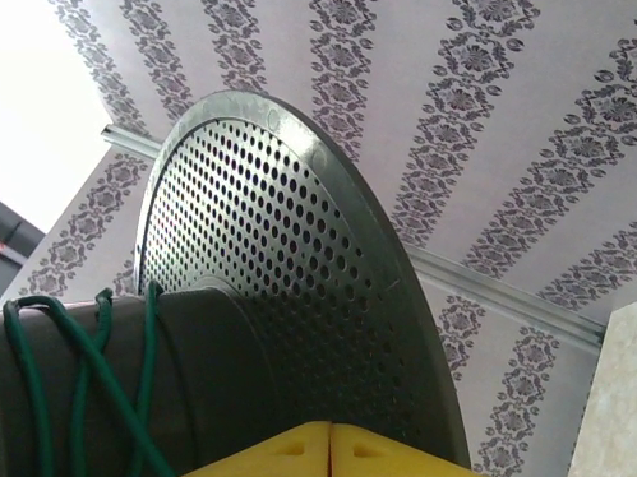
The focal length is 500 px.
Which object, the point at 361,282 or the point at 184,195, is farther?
the point at 184,195

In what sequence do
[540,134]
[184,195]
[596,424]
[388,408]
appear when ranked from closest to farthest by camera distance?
[388,408], [184,195], [540,134], [596,424]

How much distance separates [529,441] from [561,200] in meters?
0.414

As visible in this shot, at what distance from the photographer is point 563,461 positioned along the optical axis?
761 millimetres

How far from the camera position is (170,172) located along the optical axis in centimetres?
19.8

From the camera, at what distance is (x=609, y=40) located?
39.2cm

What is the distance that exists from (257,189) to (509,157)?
483 mm

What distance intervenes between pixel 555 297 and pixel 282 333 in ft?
2.543

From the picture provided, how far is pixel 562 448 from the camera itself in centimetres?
76.8

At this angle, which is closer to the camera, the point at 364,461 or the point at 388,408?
the point at 364,461

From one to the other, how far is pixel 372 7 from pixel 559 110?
0.202 metres

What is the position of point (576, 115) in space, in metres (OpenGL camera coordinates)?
(0.243, 0.116, -0.470)

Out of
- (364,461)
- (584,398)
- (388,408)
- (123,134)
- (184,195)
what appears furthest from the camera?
(123,134)

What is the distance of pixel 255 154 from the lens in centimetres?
14.5

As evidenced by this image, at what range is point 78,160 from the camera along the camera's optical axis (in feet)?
3.446

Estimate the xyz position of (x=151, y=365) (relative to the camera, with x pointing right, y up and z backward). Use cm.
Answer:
(-4.3, -3.3, -12.8)

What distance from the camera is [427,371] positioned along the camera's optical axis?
3.83 inches

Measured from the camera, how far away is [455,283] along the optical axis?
85.7cm

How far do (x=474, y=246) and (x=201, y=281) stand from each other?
65.9 cm

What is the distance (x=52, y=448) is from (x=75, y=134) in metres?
1.025

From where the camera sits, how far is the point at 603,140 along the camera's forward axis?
1.582ft

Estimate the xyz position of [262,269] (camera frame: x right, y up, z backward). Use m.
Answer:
(-0.016, -0.009, -0.147)

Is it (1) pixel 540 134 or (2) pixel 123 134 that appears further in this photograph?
(2) pixel 123 134
